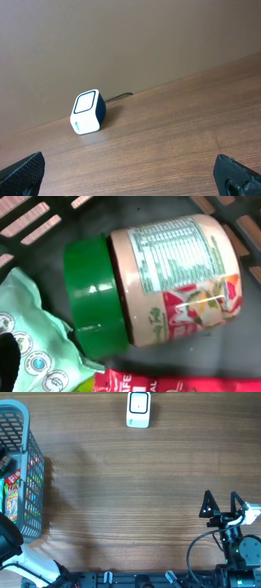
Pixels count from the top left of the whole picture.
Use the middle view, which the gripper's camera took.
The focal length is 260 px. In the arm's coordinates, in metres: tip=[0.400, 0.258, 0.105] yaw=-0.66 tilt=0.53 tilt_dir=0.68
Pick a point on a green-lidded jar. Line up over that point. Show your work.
Green-lidded jar: at (158, 291)
Where the gripper would land: (143, 333)
Error right in the picture ≈ 0.006 m
Error up in the picture ≈ 0.020 m
Picture right, in the arm's axes = (cos(yaw), sin(yaw)) = (cos(-0.66), sin(-0.66)) = (0.790, -0.613)
Picture up, in the arm's axes = (-sin(yaw), cos(yaw)) = (0.613, 0.790)
Move = error right × picture right + error up × picture up = 0.006 × (0.790, -0.613) + 0.020 × (0.613, 0.790) = (0.017, 0.012) m
Goal = tip + move = (0.400, 0.258) + (0.017, 0.012) = (0.417, 0.270) m
Length of the move = √(0.017² + 0.012²) = 0.021 m
Lined up already (within 0.02 m)? 0.021 ≥ 0.02, so no
